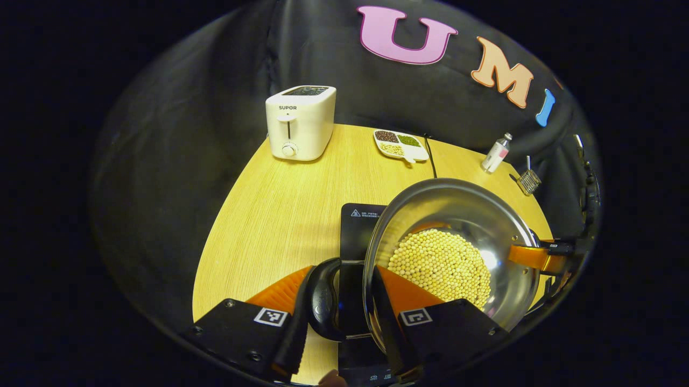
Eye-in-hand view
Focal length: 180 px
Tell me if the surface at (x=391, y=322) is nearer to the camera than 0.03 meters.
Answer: no
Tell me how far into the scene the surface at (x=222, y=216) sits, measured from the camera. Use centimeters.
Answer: 25.1 centimeters
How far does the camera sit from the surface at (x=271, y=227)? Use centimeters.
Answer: 25.6 centimeters
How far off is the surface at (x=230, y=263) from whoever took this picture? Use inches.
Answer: 7.9 inches
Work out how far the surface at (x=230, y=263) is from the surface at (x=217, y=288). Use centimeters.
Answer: 5.4 centimeters
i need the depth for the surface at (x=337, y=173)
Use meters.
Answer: 0.360 meters
